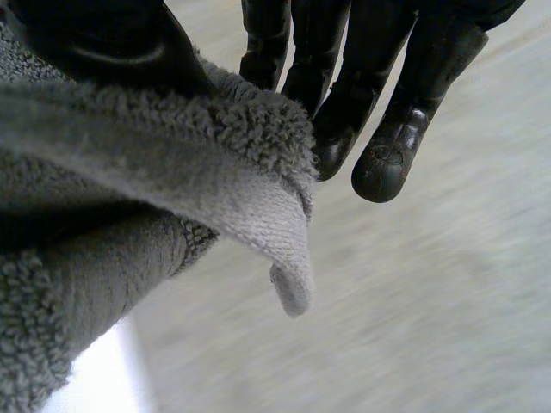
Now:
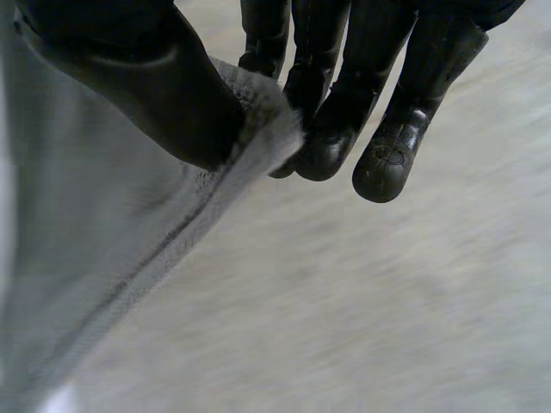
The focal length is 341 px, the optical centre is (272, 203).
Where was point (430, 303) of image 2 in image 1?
[477, 278]
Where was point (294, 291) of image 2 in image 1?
[336, 270]
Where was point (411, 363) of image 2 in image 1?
[458, 338]
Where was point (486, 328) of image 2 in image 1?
[540, 302]
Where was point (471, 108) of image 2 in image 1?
[520, 70]
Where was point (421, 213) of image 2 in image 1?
[465, 187]
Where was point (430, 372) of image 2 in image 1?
[479, 346]
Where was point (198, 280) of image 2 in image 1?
[244, 262]
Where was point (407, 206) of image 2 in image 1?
[450, 181]
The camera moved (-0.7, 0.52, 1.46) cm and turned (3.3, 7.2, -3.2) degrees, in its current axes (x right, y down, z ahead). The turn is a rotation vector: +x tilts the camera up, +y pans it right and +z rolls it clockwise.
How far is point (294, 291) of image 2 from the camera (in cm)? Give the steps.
Same point in image 1: (336, 270)
Lens distortion: small
Without the rotation = (336, 270) rotated by (-3.3, -7.2, 3.2) degrees = (289, 292)
Parallax in x = 289 - 294 = -5 px, too small to triangulate
Depth by eye ≈ 52.3 cm
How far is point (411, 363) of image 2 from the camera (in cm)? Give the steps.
Same point in image 1: (458, 338)
Lens distortion: small
Without the rotation = (458, 338) rotated by (-3.3, -7.2, 3.2) degrees = (402, 362)
Parallax in x = 402 - 411 = -9 px, too small to triangulate
Depth by eye ≈ 48.0 cm
